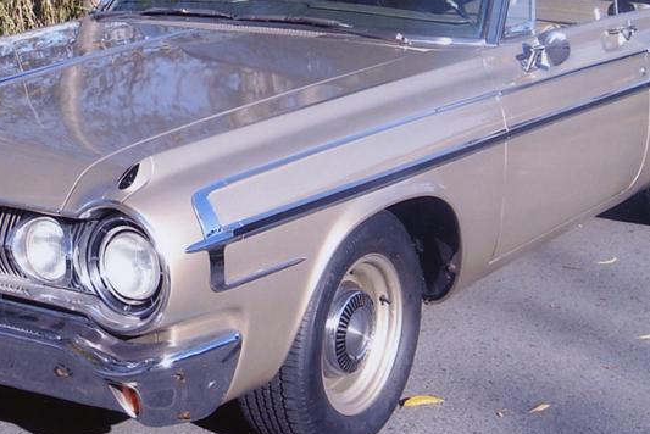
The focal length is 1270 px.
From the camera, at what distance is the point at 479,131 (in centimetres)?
413

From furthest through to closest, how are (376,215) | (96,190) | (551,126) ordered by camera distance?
1. (551,126)
2. (376,215)
3. (96,190)

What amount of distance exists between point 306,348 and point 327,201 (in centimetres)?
40

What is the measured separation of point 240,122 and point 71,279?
2.13 ft

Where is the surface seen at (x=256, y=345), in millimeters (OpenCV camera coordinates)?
(-177, 333, 3297)

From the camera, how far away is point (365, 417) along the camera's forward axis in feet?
12.8

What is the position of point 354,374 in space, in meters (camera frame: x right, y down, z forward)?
(0.09, 0.49, 3.99)

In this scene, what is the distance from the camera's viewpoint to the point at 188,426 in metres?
4.04

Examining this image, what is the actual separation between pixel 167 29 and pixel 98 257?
1.72 metres

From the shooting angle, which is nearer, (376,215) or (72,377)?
(72,377)

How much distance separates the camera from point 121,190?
120 inches

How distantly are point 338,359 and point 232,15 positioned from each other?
1.50 m

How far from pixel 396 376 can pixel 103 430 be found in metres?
0.95

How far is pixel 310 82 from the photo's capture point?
389 centimetres

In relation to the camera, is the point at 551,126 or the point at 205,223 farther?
the point at 551,126

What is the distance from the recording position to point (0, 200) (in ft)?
10.5

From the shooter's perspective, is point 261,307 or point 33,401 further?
point 33,401

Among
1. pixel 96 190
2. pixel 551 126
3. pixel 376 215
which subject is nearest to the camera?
pixel 96 190

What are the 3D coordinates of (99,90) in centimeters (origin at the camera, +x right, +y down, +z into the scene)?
(-69, -38, 383)

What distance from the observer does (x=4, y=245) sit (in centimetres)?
326

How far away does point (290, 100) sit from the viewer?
369cm

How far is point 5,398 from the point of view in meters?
4.22

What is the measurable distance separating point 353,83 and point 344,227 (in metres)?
0.57
